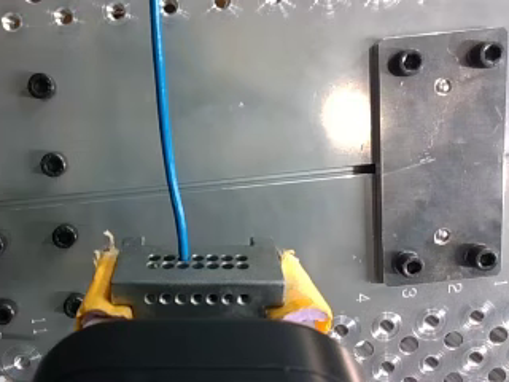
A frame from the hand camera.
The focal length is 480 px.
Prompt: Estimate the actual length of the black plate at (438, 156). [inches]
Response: 3.9

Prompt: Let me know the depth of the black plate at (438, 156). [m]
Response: 0.192

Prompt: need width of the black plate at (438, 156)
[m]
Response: 0.051

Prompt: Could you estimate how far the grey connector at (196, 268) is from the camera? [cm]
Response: 11.8

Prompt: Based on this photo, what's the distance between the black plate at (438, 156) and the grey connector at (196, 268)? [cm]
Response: 12.7

